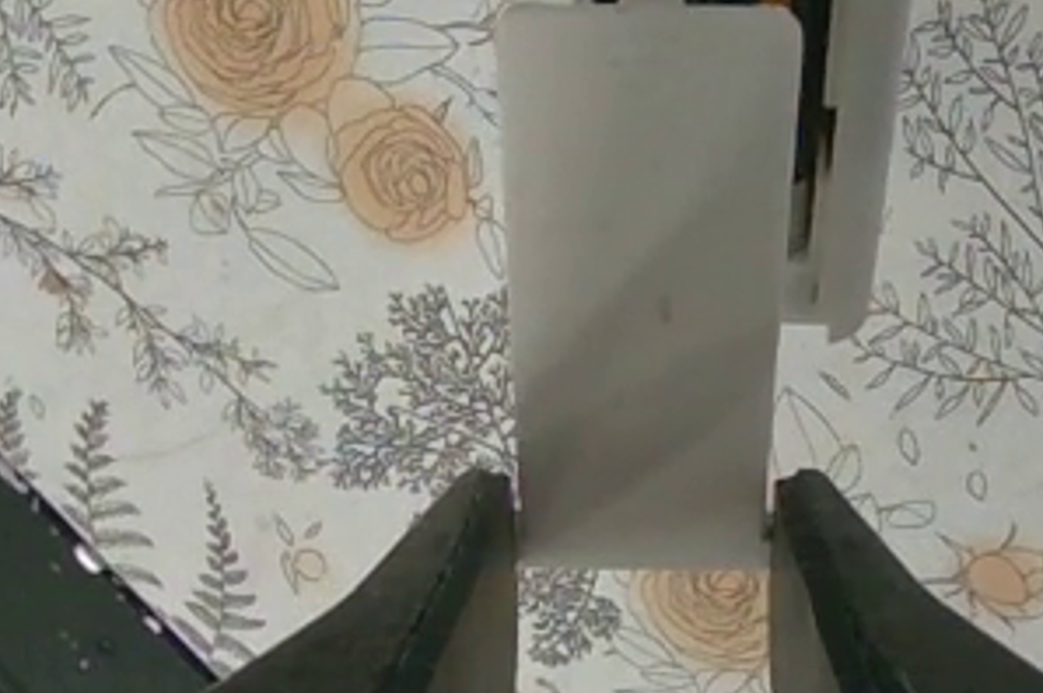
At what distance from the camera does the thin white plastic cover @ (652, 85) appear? Around 4.8 inches.
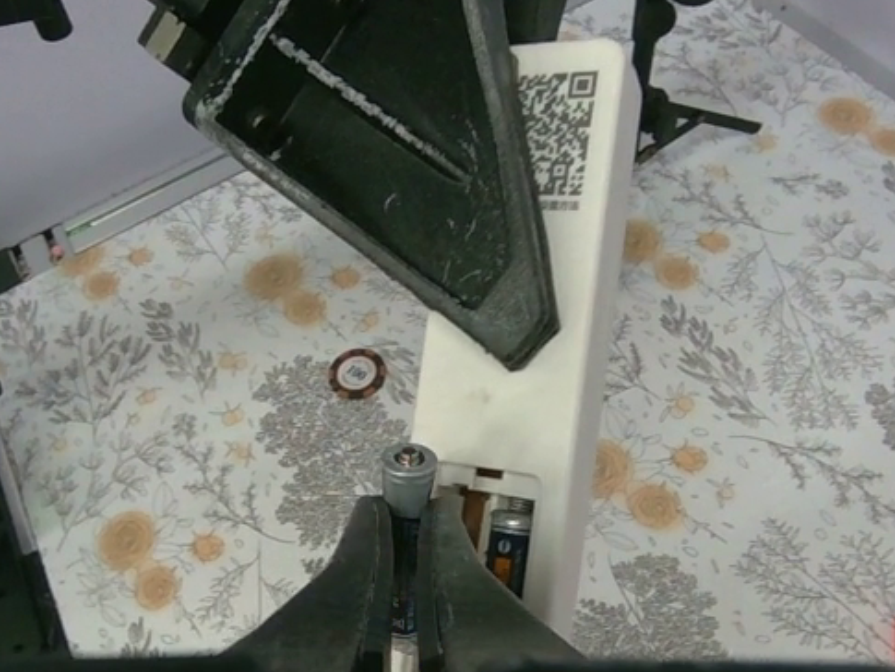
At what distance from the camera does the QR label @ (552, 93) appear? Around 6.2 inches.
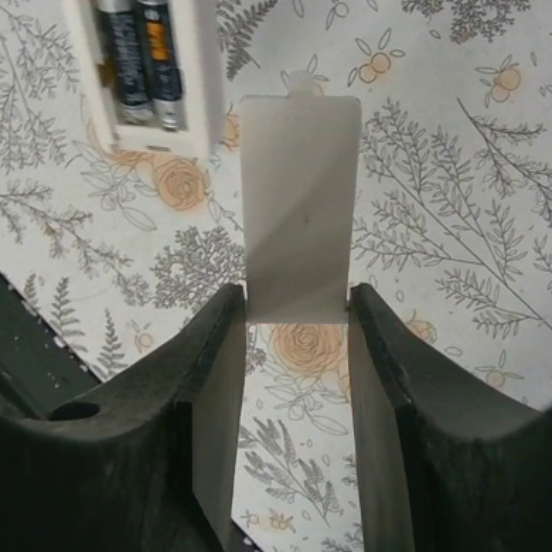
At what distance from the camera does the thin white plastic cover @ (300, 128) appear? Around 4.8 inches.
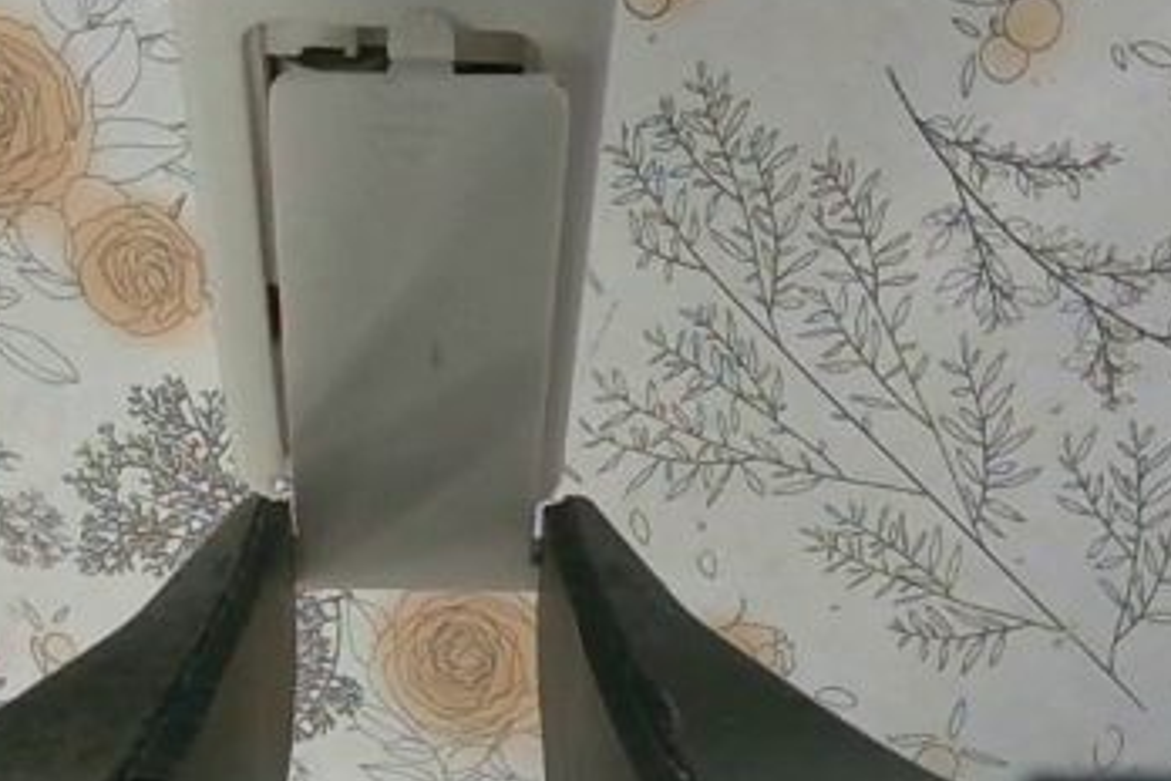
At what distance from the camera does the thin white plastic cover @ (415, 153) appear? Around 4.7 inches.
